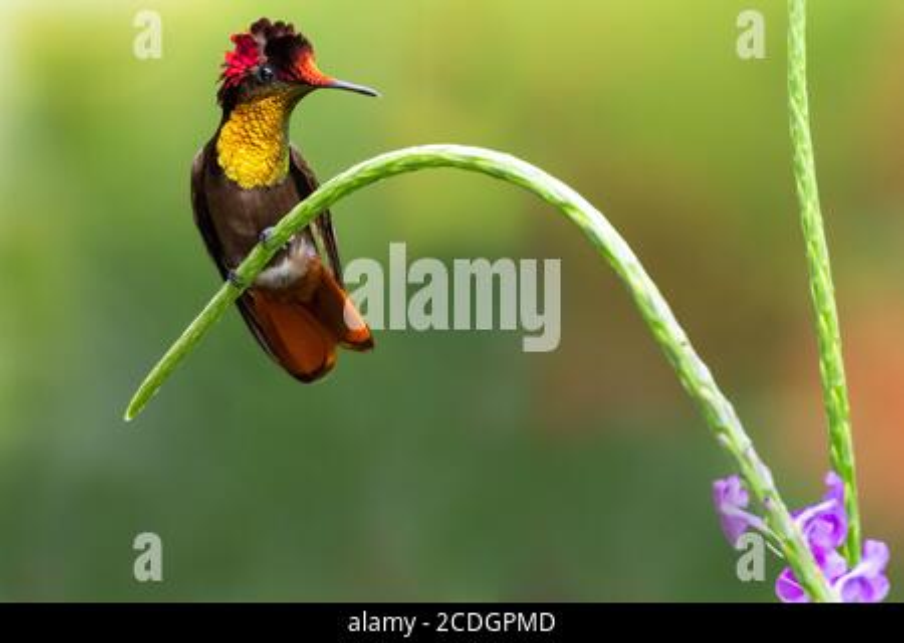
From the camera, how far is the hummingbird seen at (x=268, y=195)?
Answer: That's 36.4 centimetres.
